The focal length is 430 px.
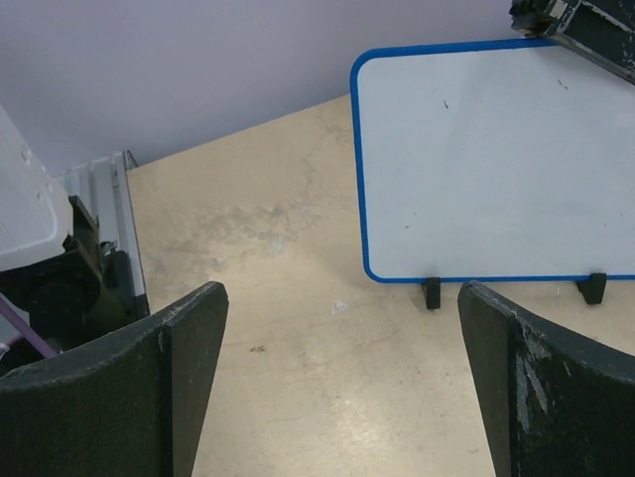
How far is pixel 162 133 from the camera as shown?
0.637 m

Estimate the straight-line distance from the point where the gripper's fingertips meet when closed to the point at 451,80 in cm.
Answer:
23.1

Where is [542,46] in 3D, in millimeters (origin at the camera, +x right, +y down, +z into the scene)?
(156, -133, 288)

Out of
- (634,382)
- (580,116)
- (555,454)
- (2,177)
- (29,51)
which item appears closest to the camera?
(634,382)

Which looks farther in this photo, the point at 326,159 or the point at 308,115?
the point at 308,115

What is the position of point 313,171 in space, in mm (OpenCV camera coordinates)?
(-5, -87, 563)

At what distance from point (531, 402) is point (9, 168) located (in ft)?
1.047

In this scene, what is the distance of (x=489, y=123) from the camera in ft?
1.048

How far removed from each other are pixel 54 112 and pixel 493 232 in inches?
21.67

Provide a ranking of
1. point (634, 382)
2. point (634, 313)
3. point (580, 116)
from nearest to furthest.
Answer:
1. point (634, 382)
2. point (580, 116)
3. point (634, 313)

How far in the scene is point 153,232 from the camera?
1.754 feet

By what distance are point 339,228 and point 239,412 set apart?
0.726ft

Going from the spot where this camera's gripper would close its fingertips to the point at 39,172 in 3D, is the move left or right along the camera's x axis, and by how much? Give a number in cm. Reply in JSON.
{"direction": "left", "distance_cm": 20.1}

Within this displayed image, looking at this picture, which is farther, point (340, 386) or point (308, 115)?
point (308, 115)

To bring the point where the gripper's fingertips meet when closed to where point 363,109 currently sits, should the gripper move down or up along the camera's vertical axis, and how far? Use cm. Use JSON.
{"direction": "up", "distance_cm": 12.5}

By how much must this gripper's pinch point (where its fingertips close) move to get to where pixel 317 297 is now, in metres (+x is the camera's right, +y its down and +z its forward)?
(-0.007, 0.032, 0.291)

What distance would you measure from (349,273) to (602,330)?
0.243 m

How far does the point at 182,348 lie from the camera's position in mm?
113

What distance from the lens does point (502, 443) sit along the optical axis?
0.352 ft

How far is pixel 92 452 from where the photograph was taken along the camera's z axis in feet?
0.243

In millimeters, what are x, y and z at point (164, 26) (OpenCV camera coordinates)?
(-186, -259, 540)

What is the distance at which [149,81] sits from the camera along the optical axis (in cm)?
58.2

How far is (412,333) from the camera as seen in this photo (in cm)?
39.8

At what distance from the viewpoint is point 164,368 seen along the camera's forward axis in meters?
0.103

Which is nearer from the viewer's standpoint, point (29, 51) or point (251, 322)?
point (251, 322)

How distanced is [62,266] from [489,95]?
0.343 m

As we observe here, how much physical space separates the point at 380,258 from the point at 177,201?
11.59 inches
